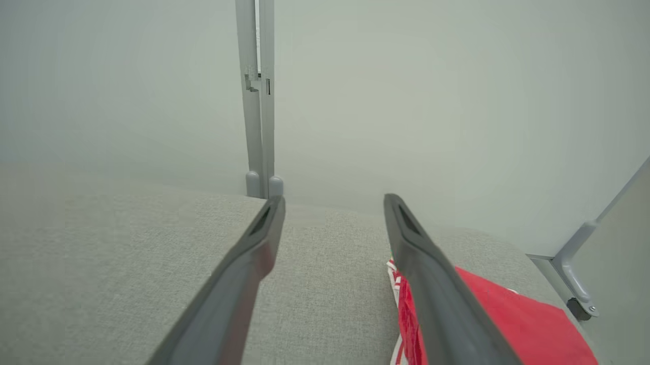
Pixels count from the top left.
which of point column 131, row 299 and point column 402, row 62 does the camera see from farther away
[A] point column 131, row 299
[B] point column 402, row 62
Answer: [B]
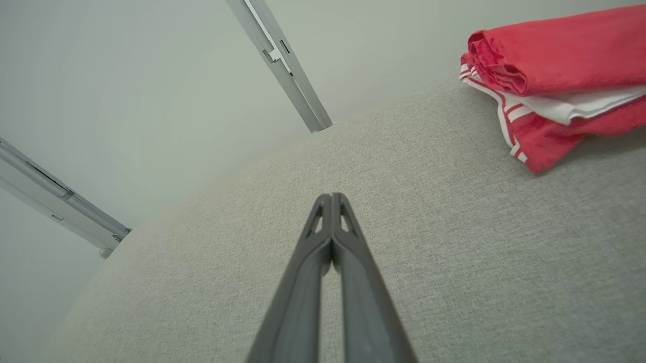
which of the garment at column 555, row 66 and point column 422, row 350 does the camera see from farther away
[A] point column 422, row 350
[B] the garment at column 555, row 66
Answer: [B]
